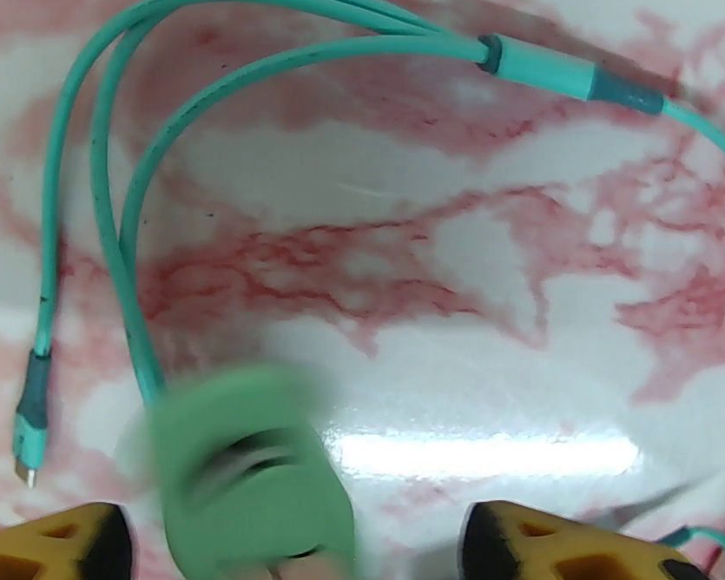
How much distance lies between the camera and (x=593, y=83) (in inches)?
3.95

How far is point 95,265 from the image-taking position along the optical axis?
119mm

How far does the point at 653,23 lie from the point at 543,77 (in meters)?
0.040

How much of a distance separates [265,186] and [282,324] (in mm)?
30

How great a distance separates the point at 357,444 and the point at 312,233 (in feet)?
0.169

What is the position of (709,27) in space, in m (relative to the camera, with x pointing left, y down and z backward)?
(-0.087, -0.060, -0.111)

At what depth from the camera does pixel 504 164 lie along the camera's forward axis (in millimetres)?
118

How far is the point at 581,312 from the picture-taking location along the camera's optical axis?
130 millimetres

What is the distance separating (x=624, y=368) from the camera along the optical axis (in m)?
0.135

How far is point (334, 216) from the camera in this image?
0.391 feet

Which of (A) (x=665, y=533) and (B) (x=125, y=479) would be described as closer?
(B) (x=125, y=479)

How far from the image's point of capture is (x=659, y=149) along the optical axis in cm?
11.9

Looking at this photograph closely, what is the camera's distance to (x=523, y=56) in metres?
0.099

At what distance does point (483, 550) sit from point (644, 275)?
7.7cm

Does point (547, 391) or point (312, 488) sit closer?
point (312, 488)

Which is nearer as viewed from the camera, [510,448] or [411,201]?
[411,201]

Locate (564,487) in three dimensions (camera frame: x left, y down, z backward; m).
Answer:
(-0.056, 0.054, -0.145)

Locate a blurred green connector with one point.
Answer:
(254,484)
